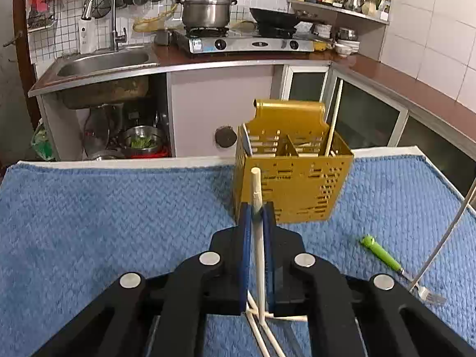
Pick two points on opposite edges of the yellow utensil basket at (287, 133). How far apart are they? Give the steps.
True span ≈ 18.4 cm
Edges: (288, 222), (299, 101)
Span in the image = √((299 − 288)² + (222 − 101)²) = 121 px
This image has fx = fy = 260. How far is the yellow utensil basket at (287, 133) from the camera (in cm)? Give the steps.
Depth = focal length × true span ÷ span in the image = 260 × 18.4 ÷ 121 = 39.5 cm
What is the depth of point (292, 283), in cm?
7.0
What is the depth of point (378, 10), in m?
1.441
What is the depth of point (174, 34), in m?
1.240
